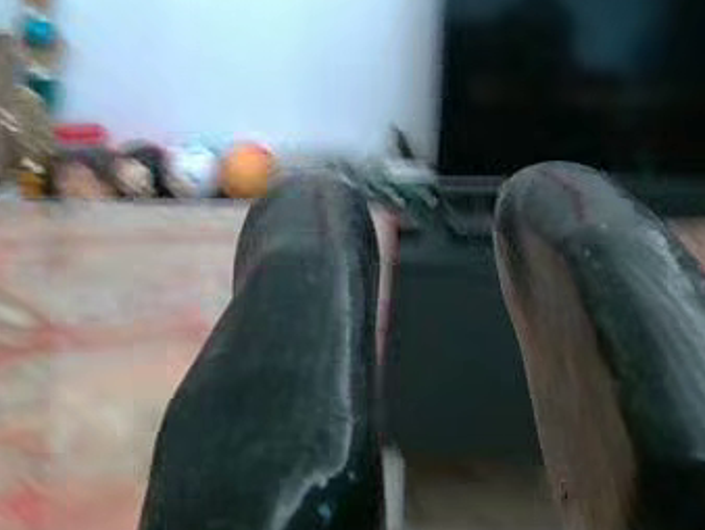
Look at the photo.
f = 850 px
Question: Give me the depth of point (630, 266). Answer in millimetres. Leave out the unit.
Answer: 72

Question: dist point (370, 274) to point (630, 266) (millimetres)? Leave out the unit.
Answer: 24

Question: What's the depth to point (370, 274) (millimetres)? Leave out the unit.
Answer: 81

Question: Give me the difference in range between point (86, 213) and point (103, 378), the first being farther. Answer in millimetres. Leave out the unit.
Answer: 395

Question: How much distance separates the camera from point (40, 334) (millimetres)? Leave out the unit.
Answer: 612

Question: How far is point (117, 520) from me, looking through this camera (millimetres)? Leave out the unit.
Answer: 400

